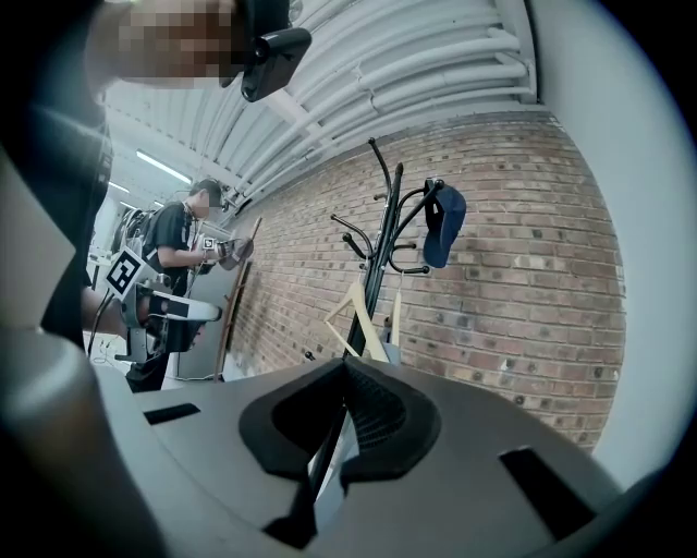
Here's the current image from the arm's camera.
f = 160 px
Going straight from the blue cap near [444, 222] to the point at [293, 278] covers 102.6 centimetres.
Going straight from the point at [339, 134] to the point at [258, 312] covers 169.9 centimetres.
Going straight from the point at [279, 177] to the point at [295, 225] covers 97.4 centimetres.
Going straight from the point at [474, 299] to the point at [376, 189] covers 80.9 centimetres.
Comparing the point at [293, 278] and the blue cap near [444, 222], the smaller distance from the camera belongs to the blue cap near [444, 222].
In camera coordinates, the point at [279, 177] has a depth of 180.3 centimetres.
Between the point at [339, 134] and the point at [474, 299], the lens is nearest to the point at [474, 299].
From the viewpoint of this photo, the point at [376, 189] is 93.7 centimetres away.
